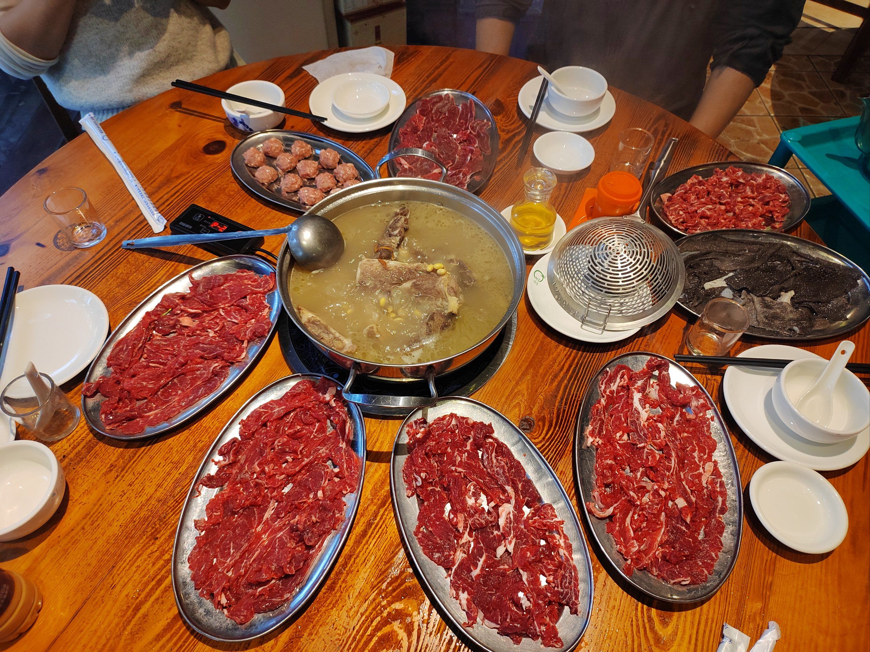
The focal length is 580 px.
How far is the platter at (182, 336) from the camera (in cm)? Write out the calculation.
Opposite edges: (89, 424), (273, 273)
Real size ≈ 30.6 cm
Size in pixels = √((273 - 89)² + (424 - 273)²) = 238 px
Distance = focal length · real size / size in pixels = 580 · 30.6 / 238 = 74.6 cm
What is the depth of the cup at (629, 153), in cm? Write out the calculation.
Opposite edges: (640, 128), (626, 172)
Real size ≈ 7.5 cm
Size in pixels = √((640 - 626)² + (172 - 128)²) = 46 px
Distance = focal length · real size / size in pixels = 580 · 7.5 / 46 = 94.6 cm
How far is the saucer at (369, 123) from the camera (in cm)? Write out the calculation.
Opposite edges: (309, 102), (406, 102)
Real size ≈ 17.7 cm
Size in pixels = 406 - 309 = 97 px
Distance = focal length · real size / size in pixels = 580 · 17.7 / 97 = 105.8 cm
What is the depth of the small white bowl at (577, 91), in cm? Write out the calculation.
Opposite edges: (547, 90), (606, 90)
Real size ≈ 10.8 cm
Size in pixels = 606 - 547 = 59 px
Distance = focal length · real size / size in pixels = 580 · 10.8 / 59 = 106.2 cm
